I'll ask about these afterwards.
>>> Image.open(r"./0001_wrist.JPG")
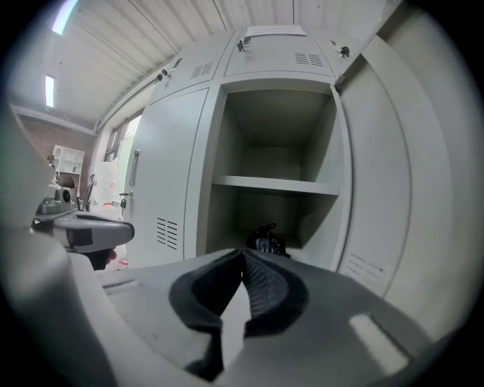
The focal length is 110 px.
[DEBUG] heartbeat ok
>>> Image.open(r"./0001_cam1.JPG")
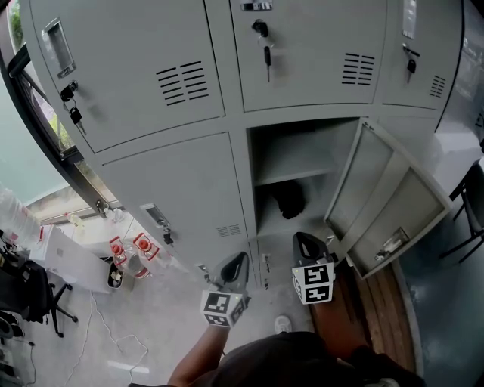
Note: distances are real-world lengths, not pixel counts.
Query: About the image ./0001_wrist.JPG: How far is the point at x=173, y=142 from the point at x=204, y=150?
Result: About 9.5 centimetres, straight-line.
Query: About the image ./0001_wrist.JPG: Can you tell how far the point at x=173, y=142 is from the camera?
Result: Somewhere near 22.2 centimetres.
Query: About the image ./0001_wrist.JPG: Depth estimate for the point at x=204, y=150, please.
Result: 20.0 centimetres from the camera.
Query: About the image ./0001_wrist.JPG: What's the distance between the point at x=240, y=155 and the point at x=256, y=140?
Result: It comes to 11.8 centimetres.
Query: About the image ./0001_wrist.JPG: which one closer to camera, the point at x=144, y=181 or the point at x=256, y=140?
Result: Looks like the point at x=144, y=181.
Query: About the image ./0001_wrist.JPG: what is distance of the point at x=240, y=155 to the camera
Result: I'd estimate 48.7 centimetres.
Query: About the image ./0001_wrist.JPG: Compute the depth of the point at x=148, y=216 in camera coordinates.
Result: The point at x=148, y=216 sits about 23.3 centimetres away.
